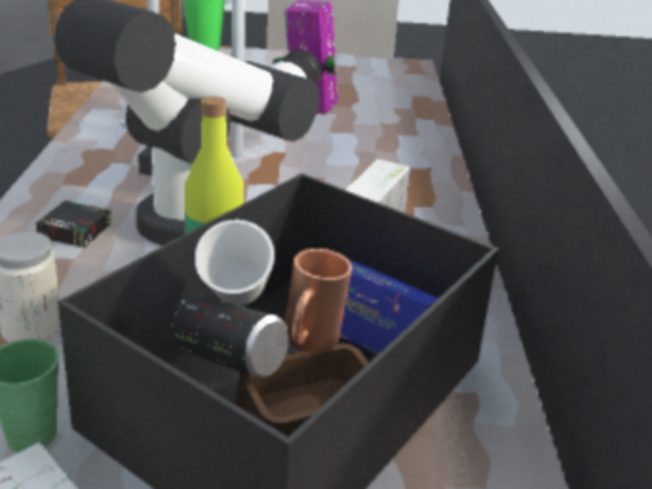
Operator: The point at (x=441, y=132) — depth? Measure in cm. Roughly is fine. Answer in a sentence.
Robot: I'd estimate 167 centimeters.
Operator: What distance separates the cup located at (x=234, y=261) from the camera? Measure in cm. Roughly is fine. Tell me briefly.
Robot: Depth: 91 centimeters.
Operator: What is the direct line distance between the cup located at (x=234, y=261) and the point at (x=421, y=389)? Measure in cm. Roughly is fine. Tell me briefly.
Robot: Close to 25 centimeters.
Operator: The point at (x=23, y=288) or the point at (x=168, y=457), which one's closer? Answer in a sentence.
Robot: I'd say the point at (x=168, y=457).
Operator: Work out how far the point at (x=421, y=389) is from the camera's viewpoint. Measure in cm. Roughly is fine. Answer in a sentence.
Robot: The camera is 87 centimeters from the point at (x=421, y=389).
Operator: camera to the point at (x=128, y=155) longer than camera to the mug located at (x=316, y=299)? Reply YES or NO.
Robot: YES
